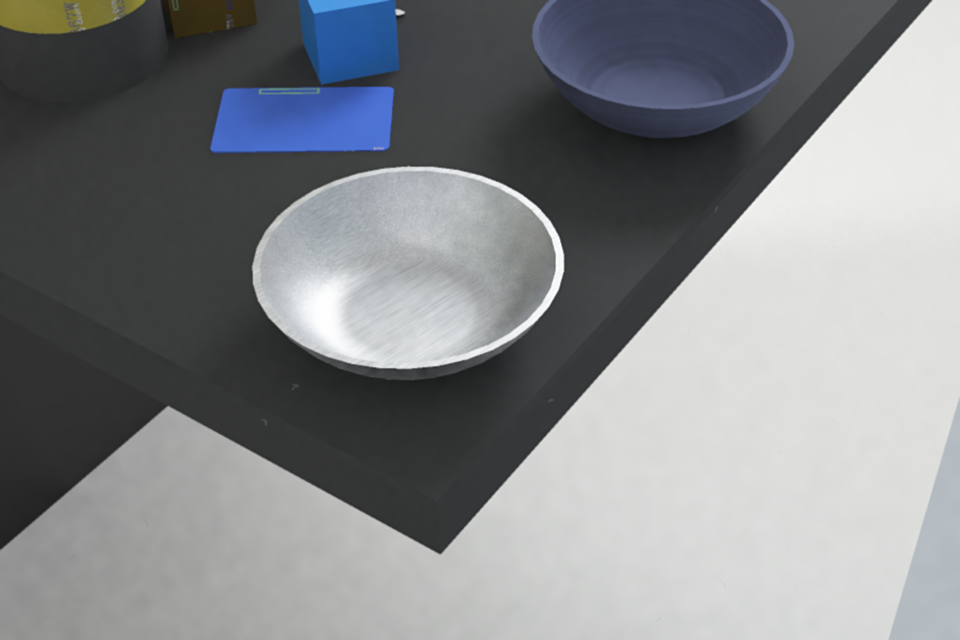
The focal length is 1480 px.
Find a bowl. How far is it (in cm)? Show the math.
Position in the image: (663, 60)
Edges: (544, 69), (785, 69)
Size in the image = 785 - 544 = 241 px
Physical size ~ 11.2 cm
Distance from the camera = focal length * physical size / size in the image = 1480 * 11.2 / 241 = 68.8 cm
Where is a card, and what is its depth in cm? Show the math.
Position in the image: (304, 120)
Edges: (217, 120), (390, 119)
Size in the image = sqrt((390 - 217)**2 + (120 - 119)**2) = 173 px
Physical size ~ 8.5 cm
Distance from the camera = focal length * physical size / size in the image = 1480 * 8.5 / 173 = 72.7 cm
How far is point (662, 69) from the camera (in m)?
0.75
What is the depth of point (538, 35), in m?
0.71
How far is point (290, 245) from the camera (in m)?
0.62
